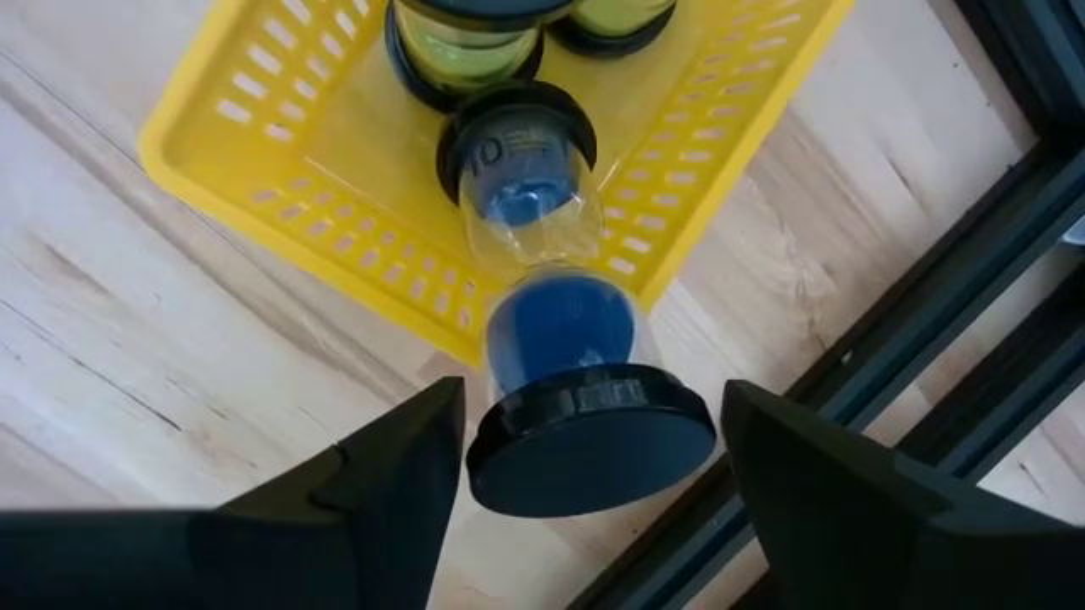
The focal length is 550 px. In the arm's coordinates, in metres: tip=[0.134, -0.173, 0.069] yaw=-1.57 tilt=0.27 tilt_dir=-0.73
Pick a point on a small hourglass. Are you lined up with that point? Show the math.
Small hourglass: at (539, 255)
Spot straight below the gripper: (596, 401)
Offset right in the picture ≈ -0.008 m
Offset up in the picture ≈ 0.028 m
Picture right, in the arm's axes = (cos(yaw), sin(yaw)) = (cos(-1.57), sin(-1.57)) = (0.001, -1.000)
Picture up, in the arm's axes = (-sin(yaw), cos(yaw)) = (1.000, 0.001)
Move = offset right · picture right + offset up · picture up = -0.008 · (0.001, -1.000) + 0.028 · (1.000, 0.001) = (0.028, 0.008) m
Goal = tip + move = (0.134, -0.173) + (0.028, 0.008) = (0.162, -0.165) m
Distance to move = √(0.028² + 0.008²) = 0.029 m
Lined up (within 0.02 m)? 0.029 ≥ 0.02, so no
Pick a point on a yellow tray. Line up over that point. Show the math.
Yellow tray: at (289, 187)
Spot straight below the gripper: (596, 401)
Offset right in the picture ≈ -0.069 m
Offset up in the picture ≈ 0.044 m
Picture right, in the arm's axes = (cos(yaw), sin(yaw)) = (cos(-1.57), sin(-1.57)) = (0.001, -1.000)
Picture up, in the arm's axes = (-sin(yaw), cos(yaw)) = (1.000, 0.001)
Move = offset right · picture right + offset up · picture up = -0.069 · (0.001, -1.000) + 0.044 · (1.000, 0.001) = (0.044, 0.069) m
Goal = tip + move = (0.134, -0.173) + (0.044, 0.069) = (0.178, -0.104) m
Distance to move = √(0.044² + 0.069²) = 0.082 m
Lined up already (within 0.02 m)? 0.082 ≥ 0.02, so no
